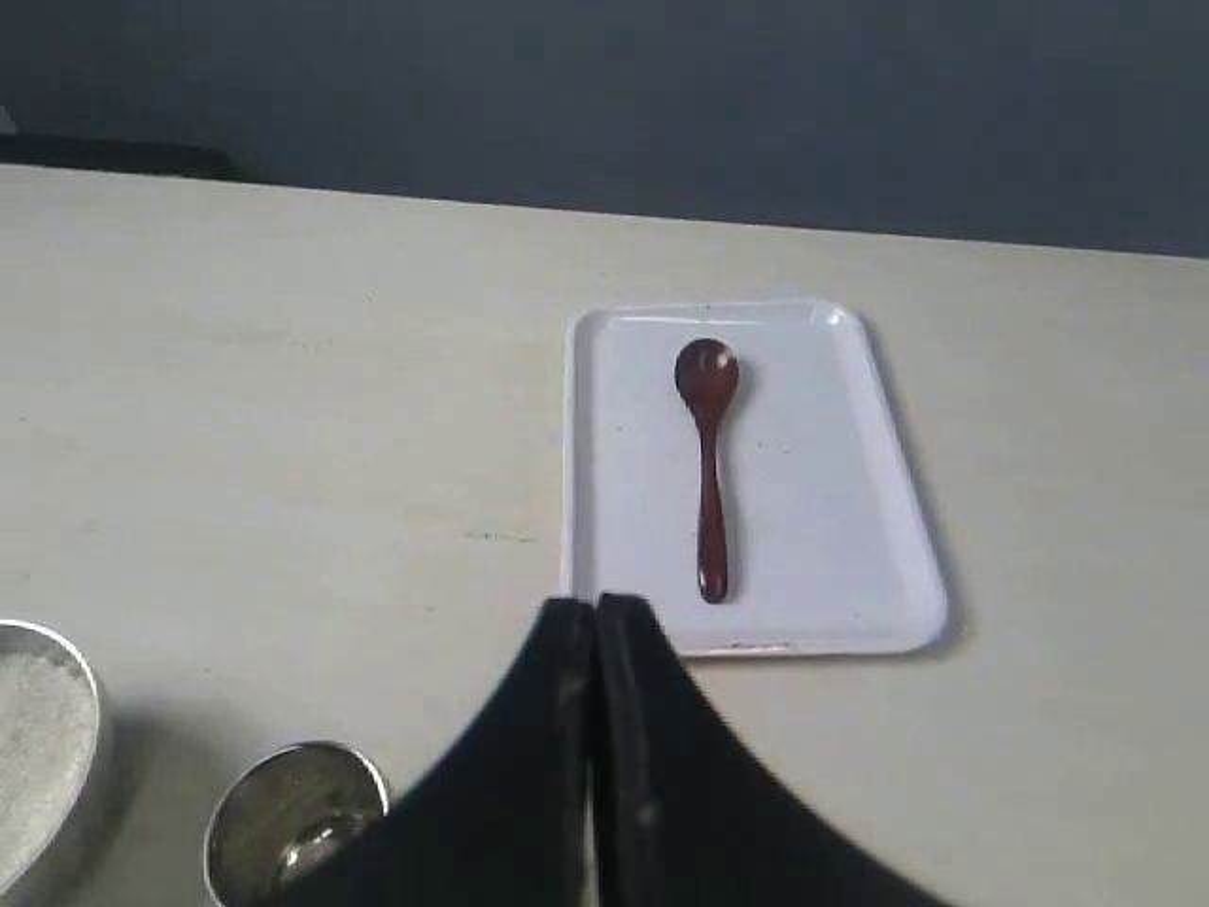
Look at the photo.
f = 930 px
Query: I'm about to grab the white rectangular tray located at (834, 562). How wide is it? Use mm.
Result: 192 millimeters
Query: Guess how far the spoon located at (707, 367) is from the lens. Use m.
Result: 0.580 meters
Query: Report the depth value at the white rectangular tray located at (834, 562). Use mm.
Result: 497 millimeters
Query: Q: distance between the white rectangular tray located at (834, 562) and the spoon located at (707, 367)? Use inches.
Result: 5.8 inches
